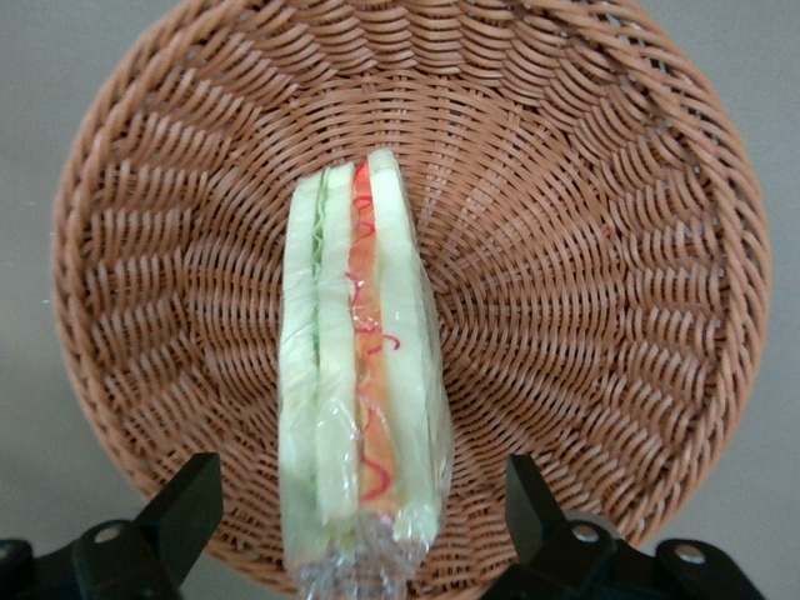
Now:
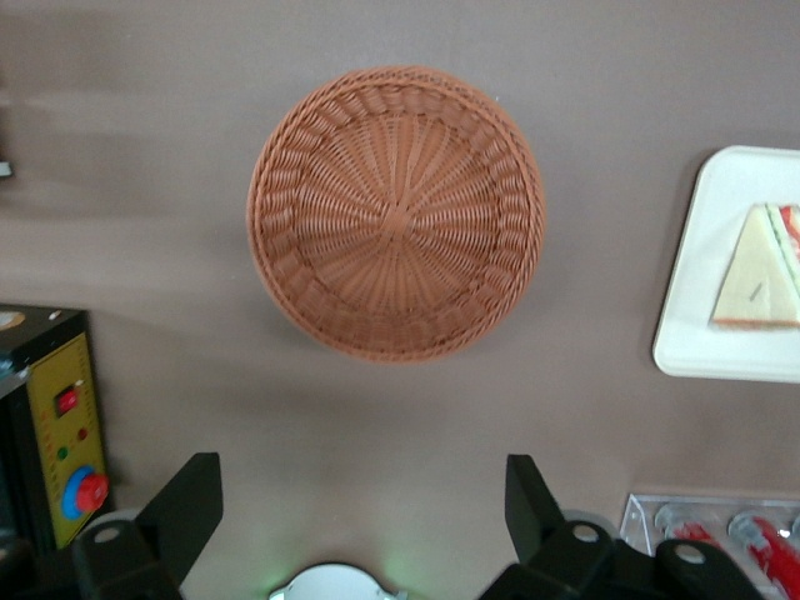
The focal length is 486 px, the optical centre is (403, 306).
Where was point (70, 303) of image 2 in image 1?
out of view
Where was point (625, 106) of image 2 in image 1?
out of view
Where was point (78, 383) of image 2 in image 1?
out of view
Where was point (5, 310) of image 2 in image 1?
out of view
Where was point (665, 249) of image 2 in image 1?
out of view
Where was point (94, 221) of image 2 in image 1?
out of view
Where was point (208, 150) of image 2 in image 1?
[55, 28]
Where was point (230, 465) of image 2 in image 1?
out of view
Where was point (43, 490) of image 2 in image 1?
out of view
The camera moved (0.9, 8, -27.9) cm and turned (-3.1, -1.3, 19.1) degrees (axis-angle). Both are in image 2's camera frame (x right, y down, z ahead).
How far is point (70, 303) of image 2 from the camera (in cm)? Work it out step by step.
Same point in image 1: out of view, so can't triangulate
Depth by eye ≈ 55.9 cm
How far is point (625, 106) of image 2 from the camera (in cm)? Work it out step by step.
Same point in image 1: out of view, so can't triangulate
Depth by eye ≈ 49.8 cm
